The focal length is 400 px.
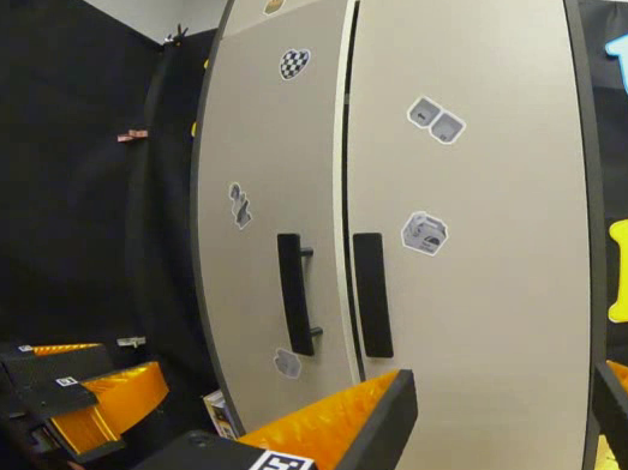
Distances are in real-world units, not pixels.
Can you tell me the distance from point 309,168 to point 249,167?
0.09 m

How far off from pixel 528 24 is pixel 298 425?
445 mm

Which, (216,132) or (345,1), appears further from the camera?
(216,132)

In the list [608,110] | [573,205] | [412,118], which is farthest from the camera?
[608,110]

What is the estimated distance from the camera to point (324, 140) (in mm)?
402

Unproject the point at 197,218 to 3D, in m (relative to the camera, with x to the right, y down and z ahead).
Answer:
(-0.162, -0.020, 0.509)

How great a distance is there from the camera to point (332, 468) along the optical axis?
0.288ft

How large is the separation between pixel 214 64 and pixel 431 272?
450mm

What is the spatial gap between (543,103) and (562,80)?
0.04 meters

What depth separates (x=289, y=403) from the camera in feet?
1.48

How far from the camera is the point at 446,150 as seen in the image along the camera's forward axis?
34.9cm

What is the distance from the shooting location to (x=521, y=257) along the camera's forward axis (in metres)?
0.32

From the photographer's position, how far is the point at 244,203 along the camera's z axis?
461mm

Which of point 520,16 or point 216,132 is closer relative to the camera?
point 520,16

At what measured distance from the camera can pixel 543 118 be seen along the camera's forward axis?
1.007 ft

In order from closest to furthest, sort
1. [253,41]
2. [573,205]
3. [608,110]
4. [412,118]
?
[573,205], [412,118], [253,41], [608,110]

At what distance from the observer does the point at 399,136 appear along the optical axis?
0.37 metres

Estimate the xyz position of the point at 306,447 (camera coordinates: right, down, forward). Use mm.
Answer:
(-10, 70, 100)

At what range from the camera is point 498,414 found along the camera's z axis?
1.111 feet

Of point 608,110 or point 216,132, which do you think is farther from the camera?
point 608,110

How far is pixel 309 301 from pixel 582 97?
378 mm

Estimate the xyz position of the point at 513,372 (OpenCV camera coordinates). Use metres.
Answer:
(0.184, 0.164, 0.329)

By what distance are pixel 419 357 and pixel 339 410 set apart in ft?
0.90
